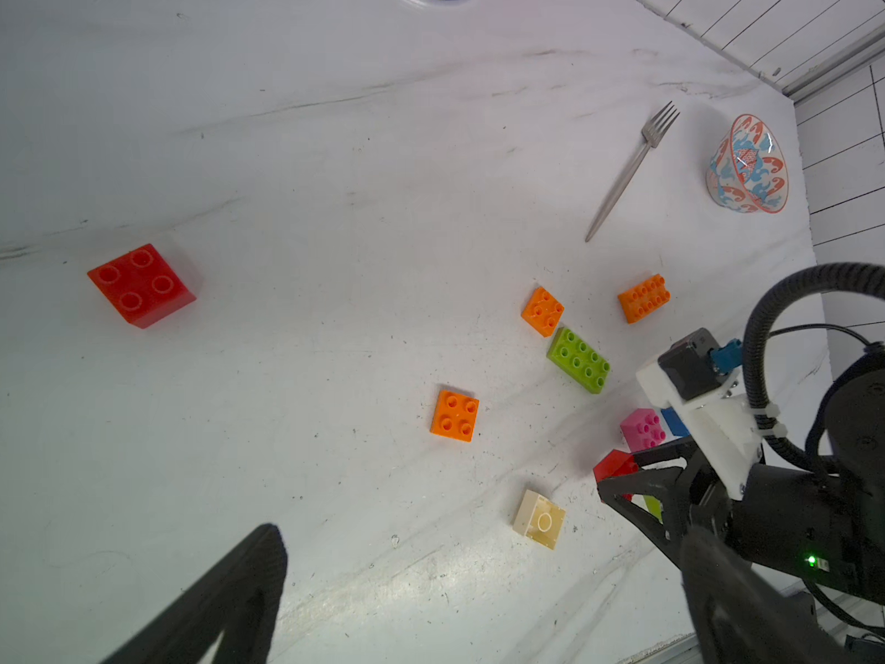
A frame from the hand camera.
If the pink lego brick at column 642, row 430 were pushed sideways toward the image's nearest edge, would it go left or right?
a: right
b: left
a

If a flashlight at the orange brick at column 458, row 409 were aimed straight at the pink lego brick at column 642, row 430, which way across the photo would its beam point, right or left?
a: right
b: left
a

